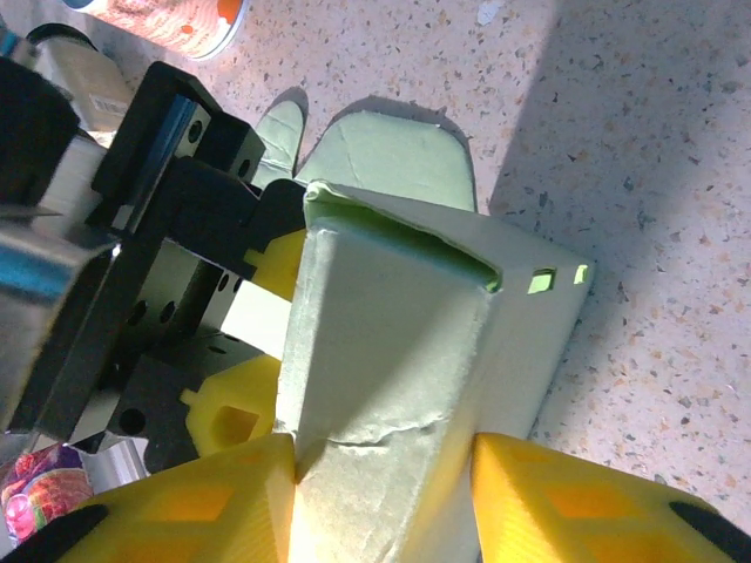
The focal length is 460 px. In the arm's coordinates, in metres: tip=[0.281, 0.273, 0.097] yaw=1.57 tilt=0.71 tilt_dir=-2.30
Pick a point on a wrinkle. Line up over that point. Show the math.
Wrinkle: at (378, 440)
Going straight down, the gripper lands at: (513, 377)
Error right in the picture ~ 0.004 m
Error up in the picture ~ 0.007 m (measured parallel to the ground, though from here the point appears below the landing spot)
Picture right, in the arm's axes = (cos(yaw), sin(yaw)) = (cos(1.57), sin(1.57)) = (0.001, 1.000)
Picture up, in the arm's axes = (-sin(yaw), cos(yaw)) = (-1.000, 0.001)
Move = error right * picture right + error up * picture up = 0.004 * (0.001, 1.000) + 0.007 * (-1.000, 0.001) = (-0.007, 0.004) m
New position = tip + move = (0.281, 0.273) + (-0.007, 0.004) = (0.274, 0.277) m
Length of the move = sqrt((-0.007)**2 + 0.004**2) = 0.008 m
Lined up before moving (within 0.02 m)? 0.008 < 0.02, so yes
